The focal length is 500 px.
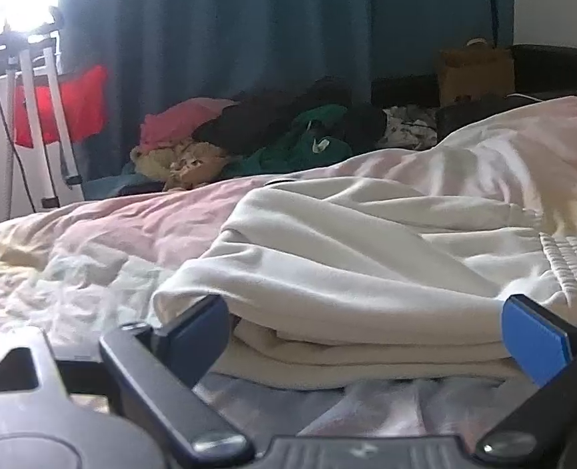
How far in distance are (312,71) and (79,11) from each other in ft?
2.88

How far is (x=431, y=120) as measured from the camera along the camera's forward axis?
156.7cm

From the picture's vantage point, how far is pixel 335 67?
5.615 feet

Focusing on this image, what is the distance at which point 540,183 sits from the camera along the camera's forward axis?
24.32 inches

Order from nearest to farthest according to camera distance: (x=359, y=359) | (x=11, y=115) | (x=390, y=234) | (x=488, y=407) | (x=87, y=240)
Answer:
1. (x=488, y=407)
2. (x=359, y=359)
3. (x=390, y=234)
4. (x=87, y=240)
5. (x=11, y=115)

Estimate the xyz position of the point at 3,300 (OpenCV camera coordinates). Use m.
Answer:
(-0.349, 0.086, 0.531)

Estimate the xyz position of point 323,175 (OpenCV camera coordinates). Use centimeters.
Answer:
(4.9, -8.4, 70.1)

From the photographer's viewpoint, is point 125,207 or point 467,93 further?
point 467,93

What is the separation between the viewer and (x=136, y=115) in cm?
167.6

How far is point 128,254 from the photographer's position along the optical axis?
613mm

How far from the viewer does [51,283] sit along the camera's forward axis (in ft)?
1.87

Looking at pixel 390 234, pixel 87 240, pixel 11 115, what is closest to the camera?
pixel 390 234

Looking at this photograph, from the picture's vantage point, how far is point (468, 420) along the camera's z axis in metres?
0.31

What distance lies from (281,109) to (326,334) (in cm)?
116.0

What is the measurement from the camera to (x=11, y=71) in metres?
1.17

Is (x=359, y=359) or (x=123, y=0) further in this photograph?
(x=123, y=0)

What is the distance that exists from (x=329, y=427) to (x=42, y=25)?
1.34 metres

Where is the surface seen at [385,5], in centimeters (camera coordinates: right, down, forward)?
(33.8, -83.5, 165.2)

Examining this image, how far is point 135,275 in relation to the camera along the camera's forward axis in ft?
1.87

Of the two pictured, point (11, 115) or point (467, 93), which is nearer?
point (11, 115)

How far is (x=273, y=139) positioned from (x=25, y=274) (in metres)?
0.93

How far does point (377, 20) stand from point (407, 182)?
124.2 cm

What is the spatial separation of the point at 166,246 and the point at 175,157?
871 mm
